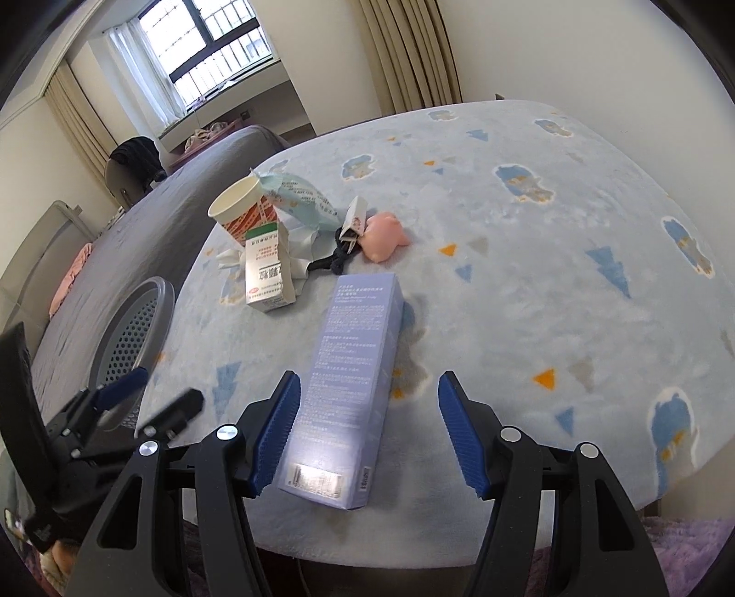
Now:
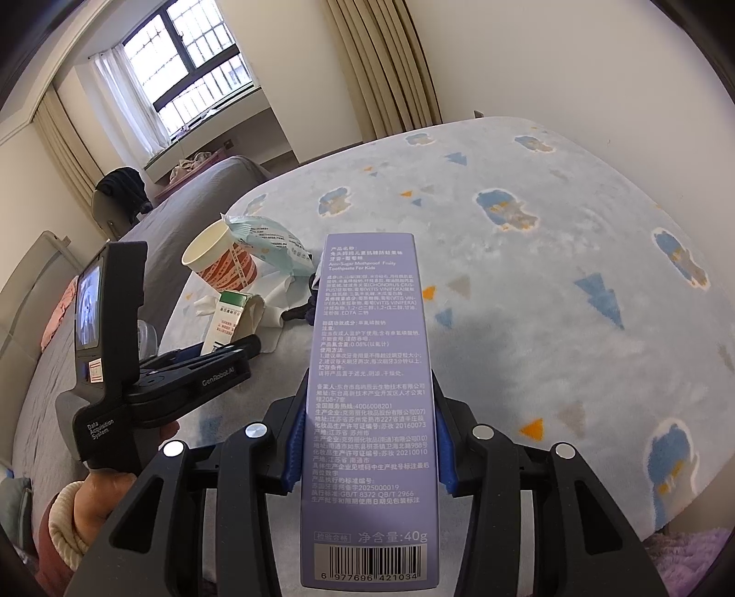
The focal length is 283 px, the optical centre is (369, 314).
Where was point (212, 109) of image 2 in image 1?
[230, 81]
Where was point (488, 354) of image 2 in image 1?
[505, 306]
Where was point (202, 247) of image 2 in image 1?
[229, 200]
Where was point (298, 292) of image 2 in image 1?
[324, 245]
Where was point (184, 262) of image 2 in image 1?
[210, 214]
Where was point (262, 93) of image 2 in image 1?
[281, 66]
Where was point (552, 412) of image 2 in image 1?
[563, 364]
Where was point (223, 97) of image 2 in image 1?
[241, 69]
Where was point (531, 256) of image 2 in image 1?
[546, 225]
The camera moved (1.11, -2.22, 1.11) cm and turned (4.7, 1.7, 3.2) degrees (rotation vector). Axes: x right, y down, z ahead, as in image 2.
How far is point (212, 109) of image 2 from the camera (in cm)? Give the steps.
In image 1: (230, 81)
Lens distortion: too large to triangulate
Estimated depth ~ 180.5 cm
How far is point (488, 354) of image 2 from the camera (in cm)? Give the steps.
In image 1: (505, 306)
Lens distortion: too large to triangulate
Estimated depth ~ 17.7 cm
